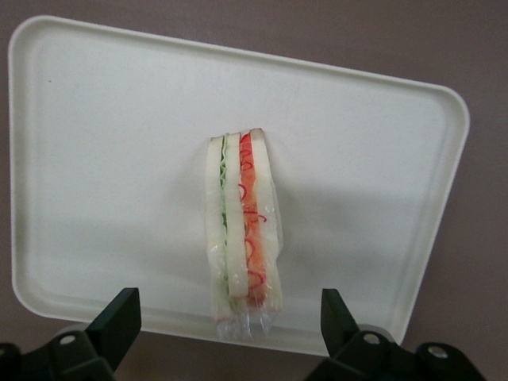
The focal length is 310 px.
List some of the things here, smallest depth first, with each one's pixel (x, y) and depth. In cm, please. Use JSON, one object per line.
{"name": "wrapped sandwich", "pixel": [244, 230], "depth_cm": 20.3}
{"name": "white tray", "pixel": [111, 128], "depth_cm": 26.5}

